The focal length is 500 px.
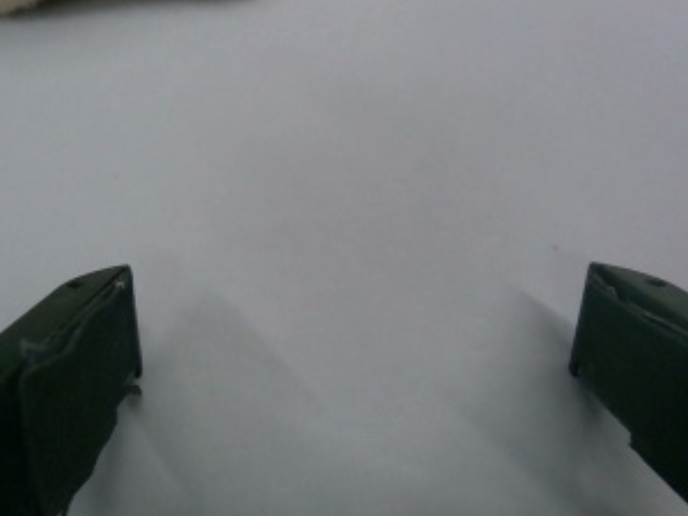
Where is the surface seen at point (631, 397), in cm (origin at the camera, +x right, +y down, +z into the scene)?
(4.3, 2.1, 7.6)

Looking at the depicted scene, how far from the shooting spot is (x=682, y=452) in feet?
0.223

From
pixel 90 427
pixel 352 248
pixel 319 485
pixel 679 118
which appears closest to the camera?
pixel 90 427

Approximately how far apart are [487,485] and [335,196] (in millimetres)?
69

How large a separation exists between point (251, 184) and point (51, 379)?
0.231 feet

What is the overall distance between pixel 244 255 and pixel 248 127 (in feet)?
0.125

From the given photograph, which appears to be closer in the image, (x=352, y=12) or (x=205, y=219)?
(x=205, y=219)

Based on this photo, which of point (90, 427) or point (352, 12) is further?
point (352, 12)

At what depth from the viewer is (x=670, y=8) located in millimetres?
156

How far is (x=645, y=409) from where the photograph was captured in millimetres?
74

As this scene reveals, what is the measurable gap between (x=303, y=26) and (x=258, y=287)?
0.281 feet

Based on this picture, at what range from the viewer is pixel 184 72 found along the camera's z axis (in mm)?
139

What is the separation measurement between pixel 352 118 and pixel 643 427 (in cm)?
9.4

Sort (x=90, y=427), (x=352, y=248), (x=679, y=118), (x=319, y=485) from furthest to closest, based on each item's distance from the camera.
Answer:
(x=679, y=118) > (x=352, y=248) > (x=319, y=485) > (x=90, y=427)

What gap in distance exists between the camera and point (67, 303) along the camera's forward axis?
0.072 meters

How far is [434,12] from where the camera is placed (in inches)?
5.98

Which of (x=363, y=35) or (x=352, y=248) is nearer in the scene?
(x=352, y=248)

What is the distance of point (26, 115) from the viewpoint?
0.131 metres

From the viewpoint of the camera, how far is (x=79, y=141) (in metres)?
0.127

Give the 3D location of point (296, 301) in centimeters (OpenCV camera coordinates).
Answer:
(-1.0, 0.9, 10.8)

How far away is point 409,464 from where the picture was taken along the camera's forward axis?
9.4 centimetres

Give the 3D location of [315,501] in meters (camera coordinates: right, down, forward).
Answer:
(-0.005, 0.045, 0.090)
